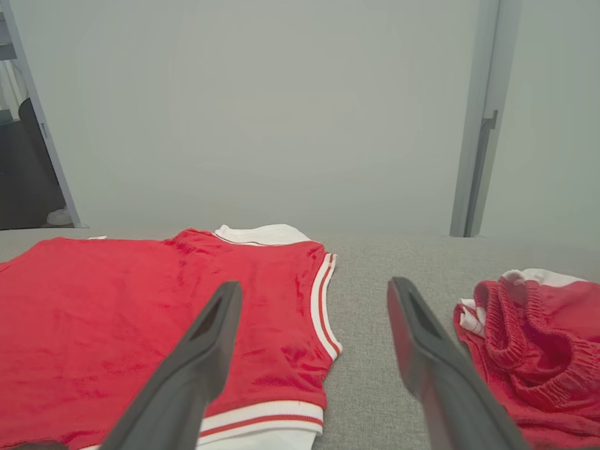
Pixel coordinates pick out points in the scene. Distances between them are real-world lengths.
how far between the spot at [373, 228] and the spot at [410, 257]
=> About 403 millimeters
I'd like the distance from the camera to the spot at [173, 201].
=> About 925 millimeters
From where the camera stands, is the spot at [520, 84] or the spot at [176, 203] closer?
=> The spot at [520, 84]
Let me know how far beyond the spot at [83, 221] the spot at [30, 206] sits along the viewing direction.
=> About 658 millimeters
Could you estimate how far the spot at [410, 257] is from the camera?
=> About 443 millimeters
